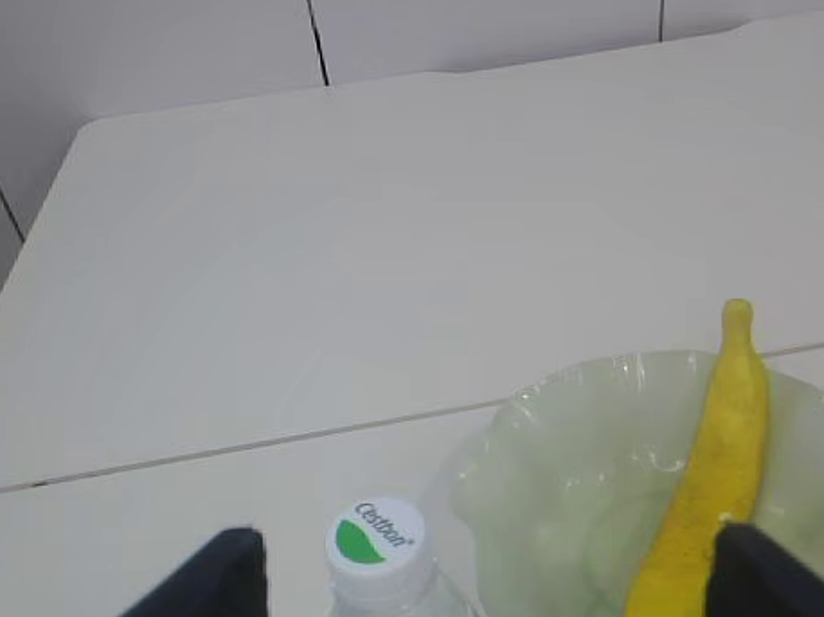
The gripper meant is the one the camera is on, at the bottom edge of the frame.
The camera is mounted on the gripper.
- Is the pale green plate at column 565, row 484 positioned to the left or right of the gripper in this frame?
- Right
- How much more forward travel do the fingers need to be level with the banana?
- 29.3 centimetres
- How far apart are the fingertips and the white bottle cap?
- 13.7 centimetres
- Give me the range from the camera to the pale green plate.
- 49.1 centimetres
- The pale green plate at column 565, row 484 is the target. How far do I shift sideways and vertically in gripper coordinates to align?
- Right 4.9 centimetres, down 17.0 centimetres
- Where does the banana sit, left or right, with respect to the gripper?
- Right
